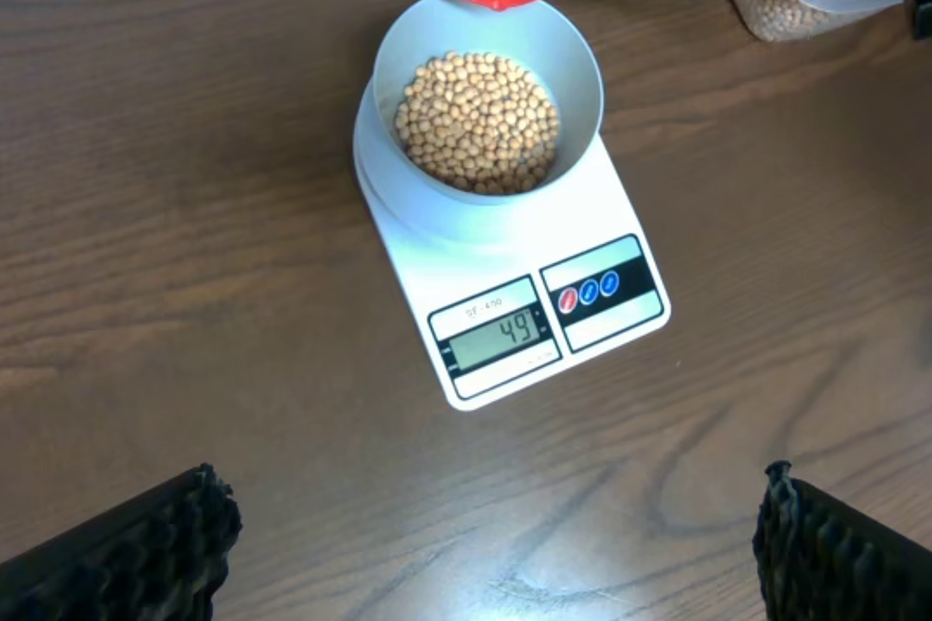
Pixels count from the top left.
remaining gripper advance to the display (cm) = 22.6
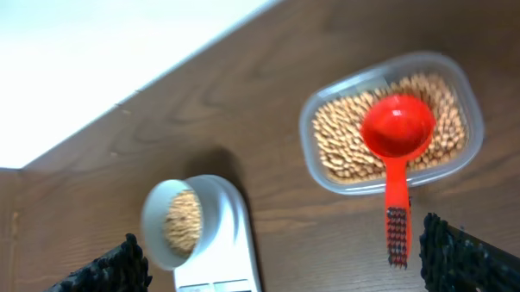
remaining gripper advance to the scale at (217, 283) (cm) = 21.6
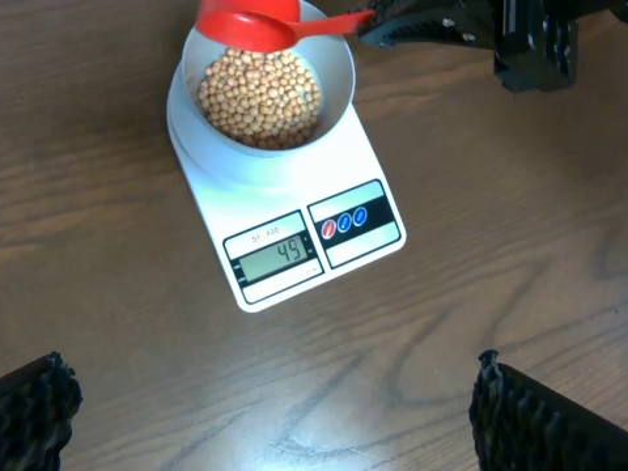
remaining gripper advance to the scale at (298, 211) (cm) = 24.5
